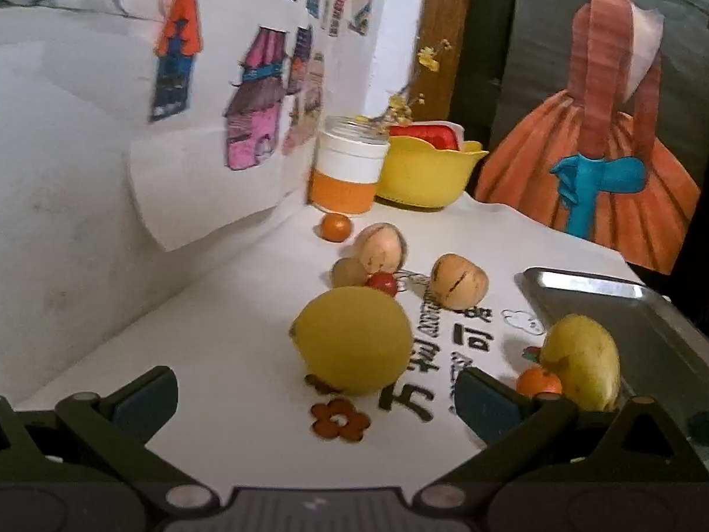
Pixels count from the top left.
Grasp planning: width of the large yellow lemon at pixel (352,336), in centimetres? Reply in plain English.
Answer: Something like 5.7 centimeters.
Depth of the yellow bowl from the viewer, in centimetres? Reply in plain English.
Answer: Roughly 54.5 centimeters from the viewpoint.
